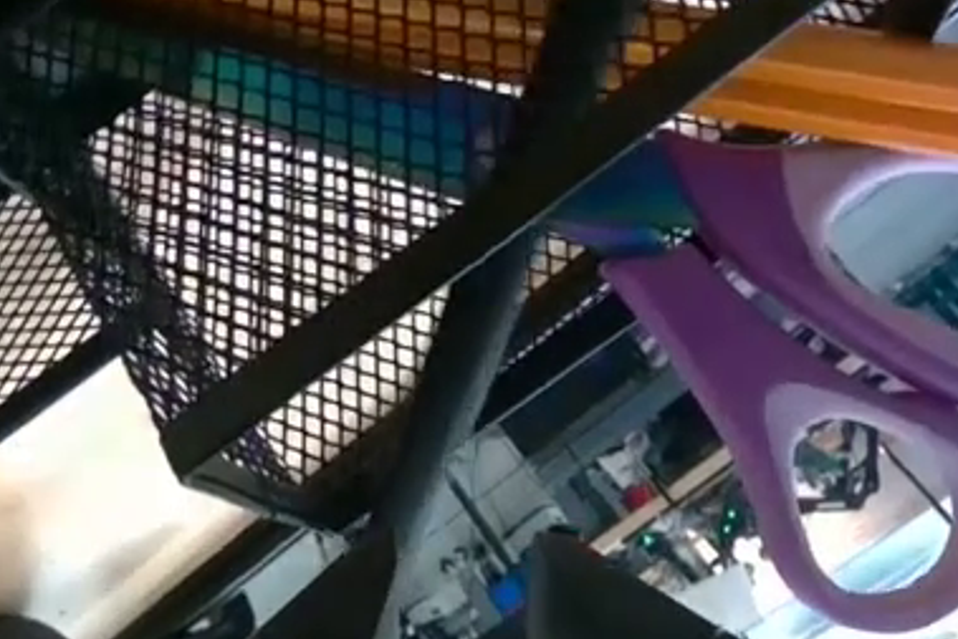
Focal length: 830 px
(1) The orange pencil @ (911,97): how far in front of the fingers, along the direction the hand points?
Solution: The approach-axis offset between the TCP and the orange pencil @ (911,97) is 0.016 meters.
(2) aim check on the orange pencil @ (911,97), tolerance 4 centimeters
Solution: No.
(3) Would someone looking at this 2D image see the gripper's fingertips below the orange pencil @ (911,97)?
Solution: Yes.
